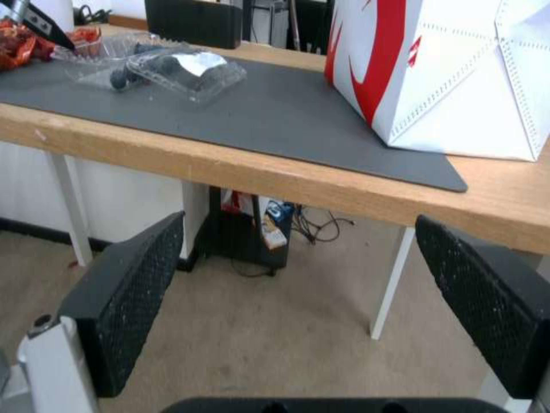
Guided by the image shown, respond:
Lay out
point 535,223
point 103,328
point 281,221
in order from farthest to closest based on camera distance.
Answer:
point 281,221, point 535,223, point 103,328

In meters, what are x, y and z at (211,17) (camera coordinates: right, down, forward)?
(-0.155, -0.360, 0.681)

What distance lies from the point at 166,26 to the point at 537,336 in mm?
810

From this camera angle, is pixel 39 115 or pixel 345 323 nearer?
pixel 39 115

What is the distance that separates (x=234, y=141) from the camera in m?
0.275

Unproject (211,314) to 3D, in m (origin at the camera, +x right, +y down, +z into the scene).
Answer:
(-0.254, 0.316, 1.126)

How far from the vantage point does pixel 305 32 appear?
2.685 meters

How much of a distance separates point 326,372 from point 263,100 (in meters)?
0.864

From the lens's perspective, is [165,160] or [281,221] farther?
[281,221]

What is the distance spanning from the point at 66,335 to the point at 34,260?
1588mm

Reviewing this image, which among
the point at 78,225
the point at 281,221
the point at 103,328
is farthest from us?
the point at 281,221

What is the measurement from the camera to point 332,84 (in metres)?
0.490

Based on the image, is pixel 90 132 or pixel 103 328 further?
pixel 90 132

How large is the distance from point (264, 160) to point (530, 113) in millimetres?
290

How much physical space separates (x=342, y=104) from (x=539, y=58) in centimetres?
21.8

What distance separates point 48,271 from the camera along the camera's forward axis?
122.0 centimetres

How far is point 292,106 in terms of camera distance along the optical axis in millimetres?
379

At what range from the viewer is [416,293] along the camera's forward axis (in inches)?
52.06

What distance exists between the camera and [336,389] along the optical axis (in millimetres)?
979

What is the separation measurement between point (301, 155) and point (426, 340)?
1152mm

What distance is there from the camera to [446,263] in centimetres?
9.9

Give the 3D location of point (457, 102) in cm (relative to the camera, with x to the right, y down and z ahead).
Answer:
(19.1, -8.4, 28.4)

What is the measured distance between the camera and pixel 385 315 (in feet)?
3.457
